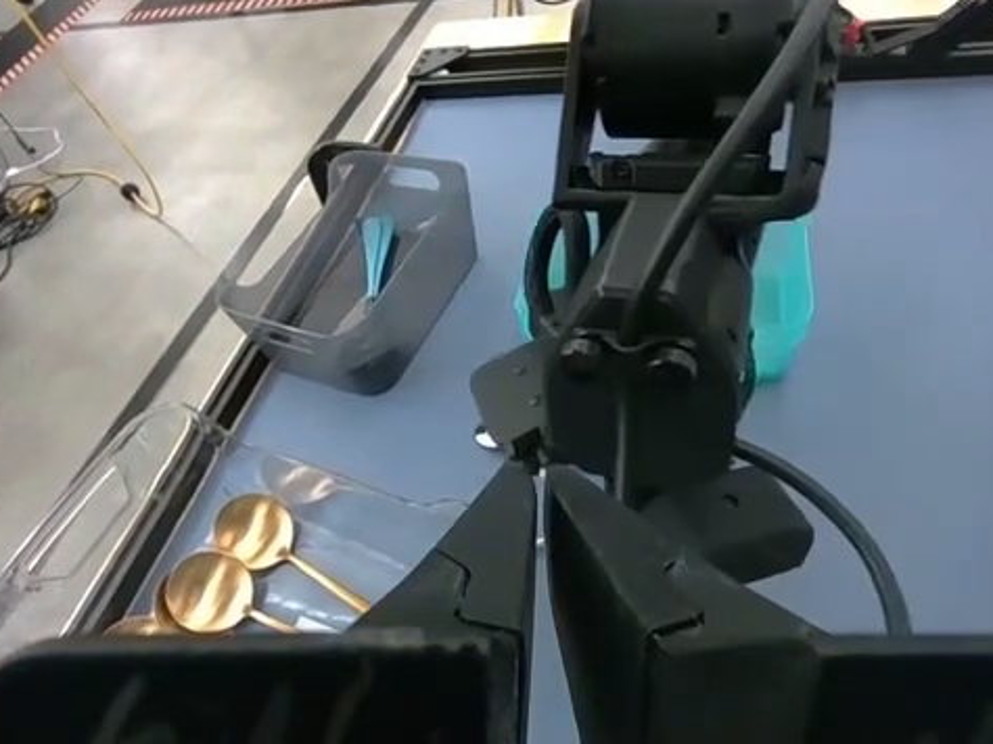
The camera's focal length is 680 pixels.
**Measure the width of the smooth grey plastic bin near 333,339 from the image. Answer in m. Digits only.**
0.217

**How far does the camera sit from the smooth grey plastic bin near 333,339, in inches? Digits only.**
18.4

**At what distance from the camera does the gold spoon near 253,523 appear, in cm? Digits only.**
45.0

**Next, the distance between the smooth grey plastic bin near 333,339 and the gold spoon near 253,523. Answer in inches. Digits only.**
5.3

